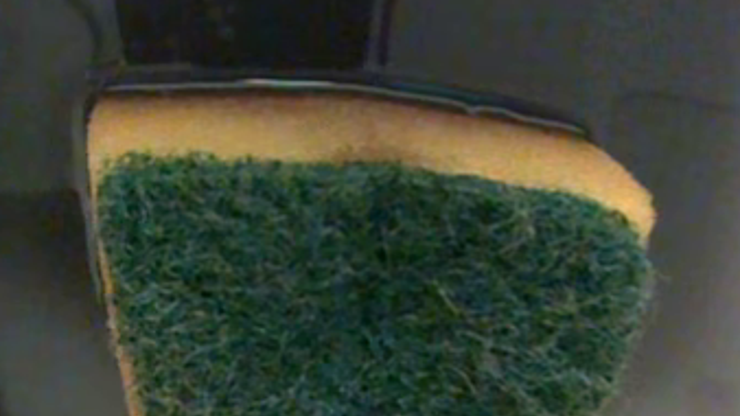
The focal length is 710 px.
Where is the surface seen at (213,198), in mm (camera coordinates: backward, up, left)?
(-65, 1, 15)

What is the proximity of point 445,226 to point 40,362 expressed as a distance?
5.6cm

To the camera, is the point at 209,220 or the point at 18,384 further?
the point at 18,384

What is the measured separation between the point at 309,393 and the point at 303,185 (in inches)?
0.89

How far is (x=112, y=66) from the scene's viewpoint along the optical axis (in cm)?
8.0

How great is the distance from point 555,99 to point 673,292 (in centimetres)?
3.3

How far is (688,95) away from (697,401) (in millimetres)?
45

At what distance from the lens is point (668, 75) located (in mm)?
93

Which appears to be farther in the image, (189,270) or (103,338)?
(103,338)

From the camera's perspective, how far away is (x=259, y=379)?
0.07m

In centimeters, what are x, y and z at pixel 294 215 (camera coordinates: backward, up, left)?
(-6.7, -0.1, 0.7)

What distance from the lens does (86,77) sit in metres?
0.08

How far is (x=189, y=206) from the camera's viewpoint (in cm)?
6.5

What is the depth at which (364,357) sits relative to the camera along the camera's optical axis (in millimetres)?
73

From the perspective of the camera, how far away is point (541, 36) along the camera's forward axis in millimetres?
89

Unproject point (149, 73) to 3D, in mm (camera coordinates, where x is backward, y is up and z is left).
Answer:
(-81, 16, 26)

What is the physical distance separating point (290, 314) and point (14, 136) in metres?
0.04

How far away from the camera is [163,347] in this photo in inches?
2.72

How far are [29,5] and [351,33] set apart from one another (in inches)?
1.45

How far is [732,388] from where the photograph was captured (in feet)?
0.35
